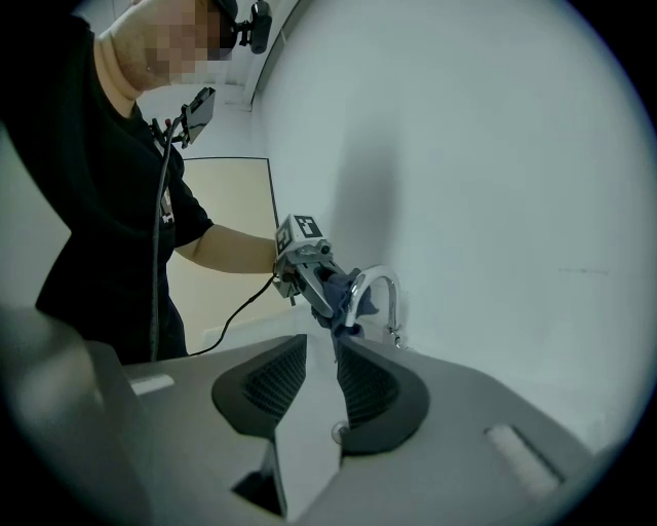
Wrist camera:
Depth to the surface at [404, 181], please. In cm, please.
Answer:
29.2
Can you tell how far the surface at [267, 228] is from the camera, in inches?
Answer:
39.0
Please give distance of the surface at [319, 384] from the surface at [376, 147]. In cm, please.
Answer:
68.1
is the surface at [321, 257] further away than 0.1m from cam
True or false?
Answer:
true
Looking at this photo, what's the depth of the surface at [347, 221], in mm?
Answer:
469
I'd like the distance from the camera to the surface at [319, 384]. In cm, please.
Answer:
39.7
